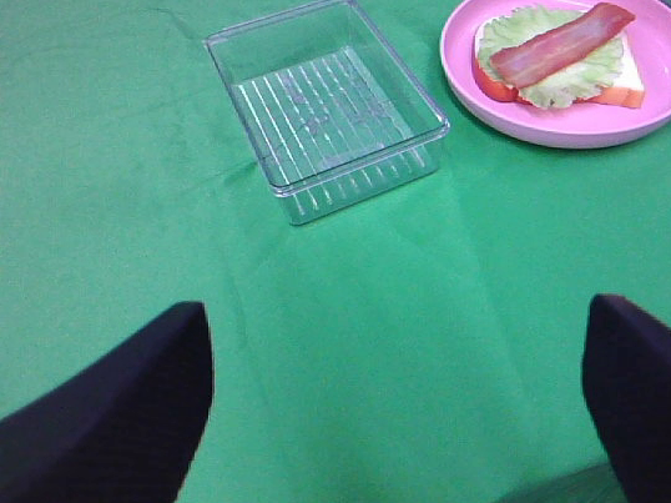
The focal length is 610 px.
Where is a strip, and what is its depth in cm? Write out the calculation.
Position in the image: (524, 64)
Endpoints: (501, 74), (630, 12)
Size in the image = √((630 − 501)² + (74 − 12)²) = 143 px
Actual size ≈ 12.4 cm
Depth = focal length × actual size ÷ size in the image = 610 × 12.4 ÷ 143 = 52.9 cm
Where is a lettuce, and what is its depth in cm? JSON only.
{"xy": [581, 81], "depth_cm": 49.2}
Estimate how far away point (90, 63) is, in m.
0.57
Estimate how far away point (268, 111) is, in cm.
52.1
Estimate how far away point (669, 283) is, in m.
0.40
